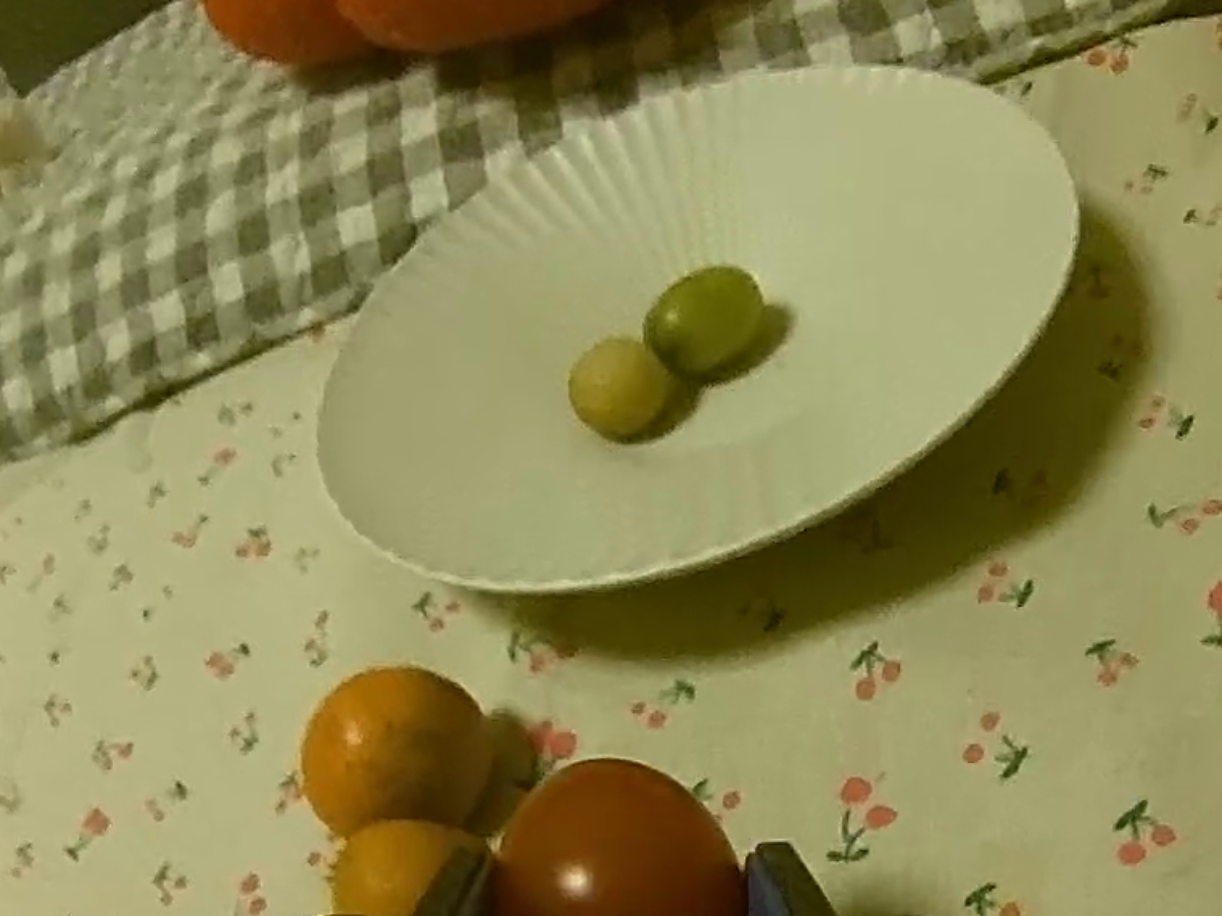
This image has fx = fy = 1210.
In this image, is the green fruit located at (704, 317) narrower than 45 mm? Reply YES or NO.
YES
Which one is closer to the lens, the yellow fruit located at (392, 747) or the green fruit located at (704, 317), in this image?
the yellow fruit
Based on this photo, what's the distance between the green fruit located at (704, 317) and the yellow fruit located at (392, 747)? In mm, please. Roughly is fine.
144 mm
